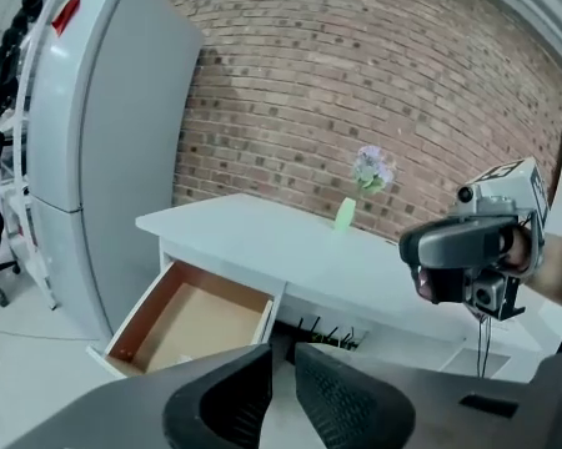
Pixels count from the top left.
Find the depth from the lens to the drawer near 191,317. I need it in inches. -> Roughly 19.0 inches.
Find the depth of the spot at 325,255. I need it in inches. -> Roughly 18.9 inches.
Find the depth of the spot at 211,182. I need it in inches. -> Roughly 40.3 inches.
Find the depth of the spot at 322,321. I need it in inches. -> Roughly 36.5 inches.
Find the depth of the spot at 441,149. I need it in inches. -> Roughly 29.7 inches.
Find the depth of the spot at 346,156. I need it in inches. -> Roughly 34.1 inches.
